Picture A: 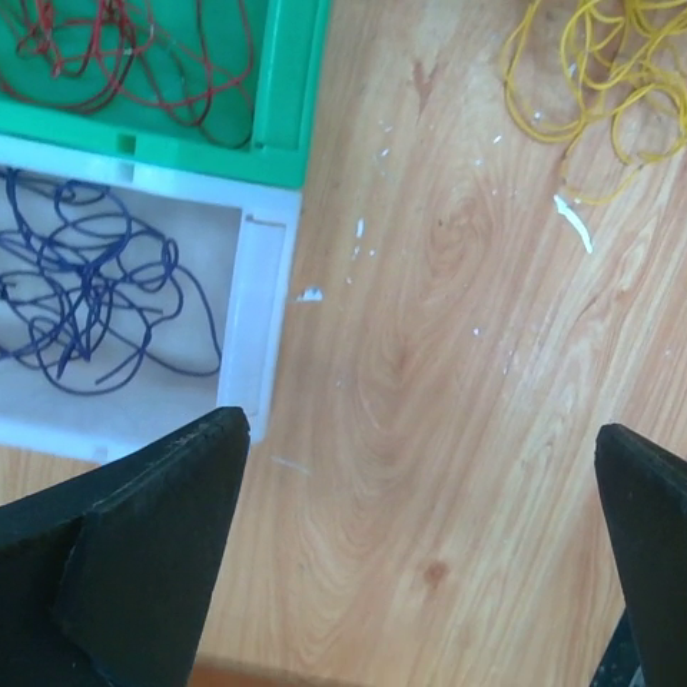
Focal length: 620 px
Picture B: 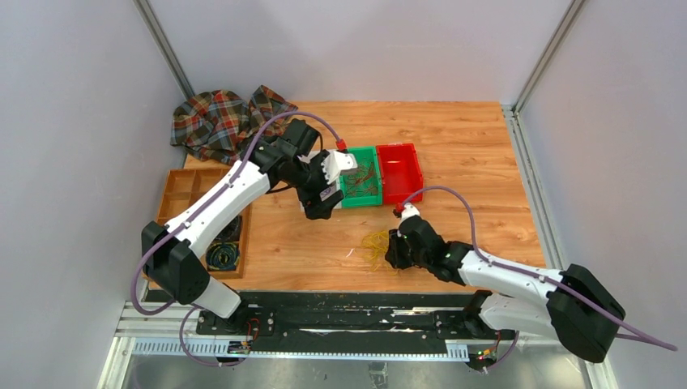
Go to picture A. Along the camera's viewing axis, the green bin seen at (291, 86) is 25 cm out.
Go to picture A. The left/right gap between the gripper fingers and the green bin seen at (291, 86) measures 6 cm left.
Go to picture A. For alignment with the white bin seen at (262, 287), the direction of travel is left.
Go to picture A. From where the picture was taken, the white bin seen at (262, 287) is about 27 cm away.
